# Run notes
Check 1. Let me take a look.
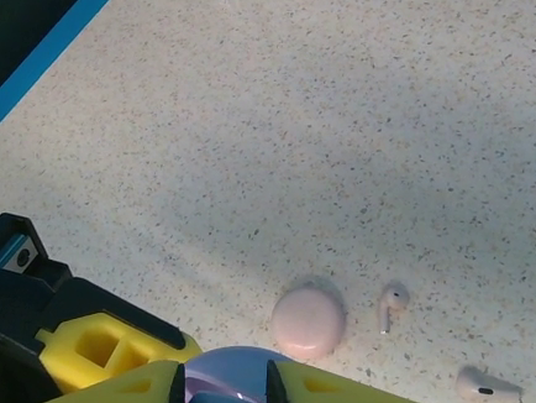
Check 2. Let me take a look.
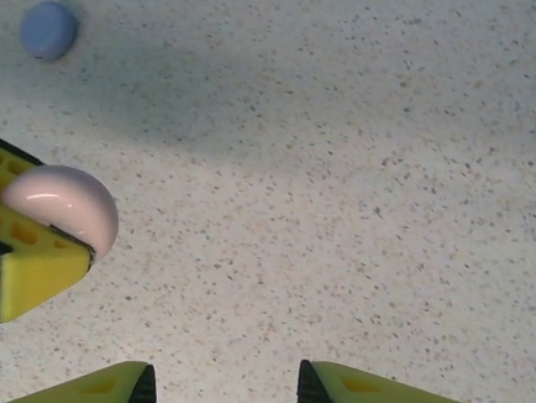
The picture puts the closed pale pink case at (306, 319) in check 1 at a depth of 32.5 cm.
